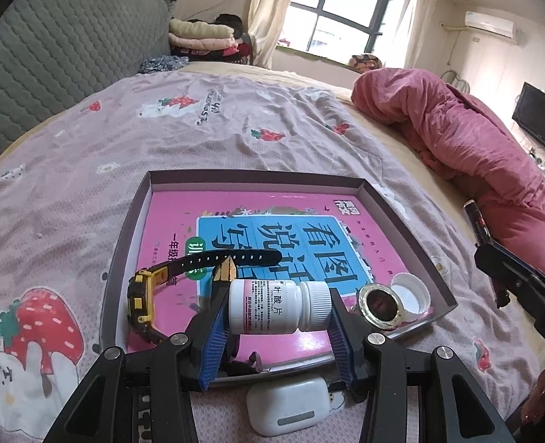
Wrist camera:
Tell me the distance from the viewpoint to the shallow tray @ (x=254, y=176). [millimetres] 294 mm
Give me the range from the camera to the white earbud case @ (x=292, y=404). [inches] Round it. 5 in
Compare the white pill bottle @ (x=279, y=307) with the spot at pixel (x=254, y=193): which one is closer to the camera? the white pill bottle @ (x=279, y=307)
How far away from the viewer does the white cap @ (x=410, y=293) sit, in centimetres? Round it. 21 cm
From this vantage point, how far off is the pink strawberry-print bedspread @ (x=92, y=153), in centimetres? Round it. 30 cm
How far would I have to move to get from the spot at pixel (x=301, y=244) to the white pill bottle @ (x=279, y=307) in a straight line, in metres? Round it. 0.15 m
